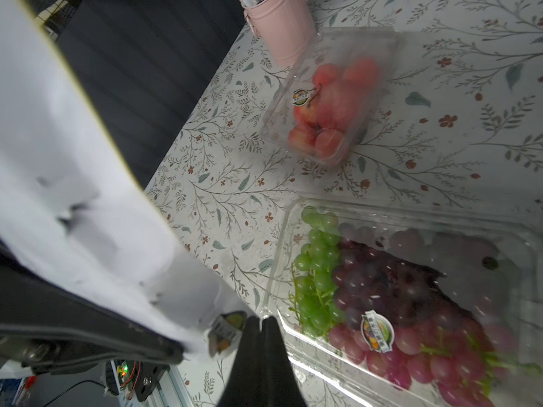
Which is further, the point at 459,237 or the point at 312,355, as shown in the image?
the point at 312,355

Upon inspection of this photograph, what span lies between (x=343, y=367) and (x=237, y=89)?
0.49m

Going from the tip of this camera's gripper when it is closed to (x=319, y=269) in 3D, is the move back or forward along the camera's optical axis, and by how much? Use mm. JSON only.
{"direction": "forward", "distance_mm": 154}

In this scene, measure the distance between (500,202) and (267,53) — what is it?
0.46 meters

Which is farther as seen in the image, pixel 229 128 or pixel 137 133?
pixel 137 133

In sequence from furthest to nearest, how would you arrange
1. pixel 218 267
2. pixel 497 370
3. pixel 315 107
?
pixel 218 267 → pixel 315 107 → pixel 497 370

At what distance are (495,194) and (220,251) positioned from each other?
13.69 inches

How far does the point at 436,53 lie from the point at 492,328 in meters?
0.30

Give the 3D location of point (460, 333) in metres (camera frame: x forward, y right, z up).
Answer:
(0.174, 0.139, -0.090)

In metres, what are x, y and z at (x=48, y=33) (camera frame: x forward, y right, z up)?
(0.299, -0.307, 0.218)

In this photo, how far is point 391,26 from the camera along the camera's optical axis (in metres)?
0.35

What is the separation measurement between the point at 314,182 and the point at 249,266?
0.15 metres

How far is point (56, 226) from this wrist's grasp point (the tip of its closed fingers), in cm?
7.9

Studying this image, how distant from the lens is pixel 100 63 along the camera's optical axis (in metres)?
0.46

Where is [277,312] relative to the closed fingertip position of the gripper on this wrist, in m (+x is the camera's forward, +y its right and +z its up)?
(0.203, 0.009, -0.083)

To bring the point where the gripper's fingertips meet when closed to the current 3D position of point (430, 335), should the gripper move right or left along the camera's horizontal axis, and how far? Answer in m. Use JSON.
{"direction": "right", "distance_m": 0.124}

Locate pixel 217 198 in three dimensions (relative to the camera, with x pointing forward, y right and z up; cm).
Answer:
(42.2, -10.1, 0.9)

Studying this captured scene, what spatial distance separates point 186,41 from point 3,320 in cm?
64.8

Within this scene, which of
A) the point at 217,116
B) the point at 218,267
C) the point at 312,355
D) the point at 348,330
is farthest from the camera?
the point at 217,116

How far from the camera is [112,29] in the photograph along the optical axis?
45.3 cm

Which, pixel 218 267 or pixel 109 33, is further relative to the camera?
pixel 109 33

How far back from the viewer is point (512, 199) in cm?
22.0

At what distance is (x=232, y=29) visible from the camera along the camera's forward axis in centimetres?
61.8

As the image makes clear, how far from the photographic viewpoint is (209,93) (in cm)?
55.4

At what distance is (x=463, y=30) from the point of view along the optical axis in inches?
11.45

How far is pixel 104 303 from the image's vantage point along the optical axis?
7.6 centimetres

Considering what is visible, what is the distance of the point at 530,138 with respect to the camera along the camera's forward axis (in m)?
0.23
